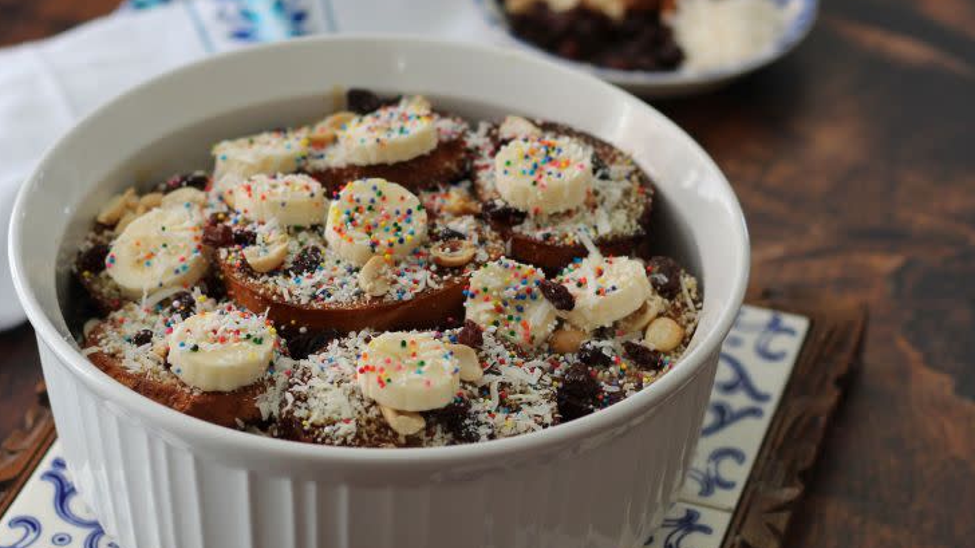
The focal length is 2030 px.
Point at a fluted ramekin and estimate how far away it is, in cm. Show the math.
Pixel: (368, 499)
Edge pixels: (20, 295), (695, 440)
Apparent size = sqrt((695 - 20)**2 + (440 - 295)**2) = 690 px
Actual size ~ 20.1 cm
Distance = focal length * actual size / apparent size = 2030 * 20.1 / 690 = 59.1 cm
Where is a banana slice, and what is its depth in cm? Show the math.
Pixel: (221, 349)
Edge pixels: (166, 355), (276, 342)
Apparent size = sqrt((276 - 166)**2 + (355 - 342)**2) = 111 px
Actual size ~ 3.3 cm
Distance = focal length * actual size / apparent size = 2030 * 3.3 / 111 = 60.4 cm
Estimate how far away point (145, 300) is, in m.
0.64
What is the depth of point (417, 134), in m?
0.68
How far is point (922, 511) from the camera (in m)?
0.69
